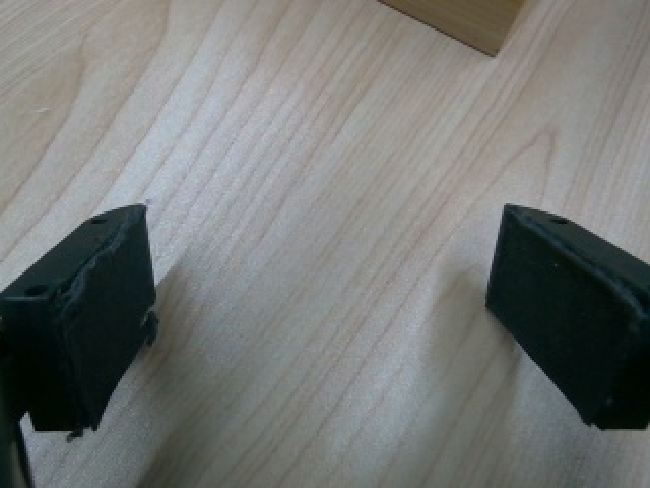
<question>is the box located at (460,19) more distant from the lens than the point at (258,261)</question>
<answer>Yes</answer>
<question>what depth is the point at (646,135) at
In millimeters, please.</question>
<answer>129 mm</answer>
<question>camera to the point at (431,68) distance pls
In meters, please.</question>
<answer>0.134 m</answer>
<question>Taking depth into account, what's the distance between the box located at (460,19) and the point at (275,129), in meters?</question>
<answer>0.065 m</answer>
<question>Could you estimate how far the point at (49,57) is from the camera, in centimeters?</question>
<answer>12.6 cm</answer>
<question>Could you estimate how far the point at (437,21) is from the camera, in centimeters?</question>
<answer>13.8 cm</answer>
